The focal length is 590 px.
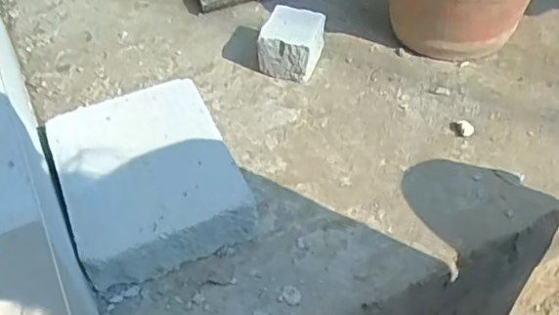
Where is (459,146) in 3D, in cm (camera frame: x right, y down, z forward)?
(24.3, -1.5, 79.5)

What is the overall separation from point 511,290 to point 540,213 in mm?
156

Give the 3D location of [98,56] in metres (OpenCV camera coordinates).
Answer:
(-0.308, -0.172, 1.004)

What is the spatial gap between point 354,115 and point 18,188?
491 mm

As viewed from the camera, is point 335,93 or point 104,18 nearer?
point 335,93

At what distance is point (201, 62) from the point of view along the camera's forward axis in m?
0.965

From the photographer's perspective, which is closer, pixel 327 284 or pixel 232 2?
pixel 327 284

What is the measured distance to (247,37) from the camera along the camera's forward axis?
0.978 m

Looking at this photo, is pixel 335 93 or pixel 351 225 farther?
pixel 335 93

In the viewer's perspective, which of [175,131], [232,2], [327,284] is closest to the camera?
[327,284]

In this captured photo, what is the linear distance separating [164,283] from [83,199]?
0.135 m

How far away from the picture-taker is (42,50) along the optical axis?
1036 mm

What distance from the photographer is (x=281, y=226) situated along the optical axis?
73.3 centimetres

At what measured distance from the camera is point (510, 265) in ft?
2.440

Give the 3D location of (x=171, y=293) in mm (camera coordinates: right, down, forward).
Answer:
(-124, 156, 675)

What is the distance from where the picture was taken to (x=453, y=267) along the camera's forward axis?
2.238 ft

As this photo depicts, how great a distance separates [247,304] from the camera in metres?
0.659

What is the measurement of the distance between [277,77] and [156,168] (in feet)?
0.953

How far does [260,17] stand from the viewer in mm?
1025

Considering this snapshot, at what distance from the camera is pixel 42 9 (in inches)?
44.41

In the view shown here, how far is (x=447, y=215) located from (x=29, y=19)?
33.24 inches

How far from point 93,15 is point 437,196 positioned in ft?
2.388

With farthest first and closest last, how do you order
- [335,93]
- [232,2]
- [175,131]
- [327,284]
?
1. [232,2]
2. [335,93]
3. [175,131]
4. [327,284]
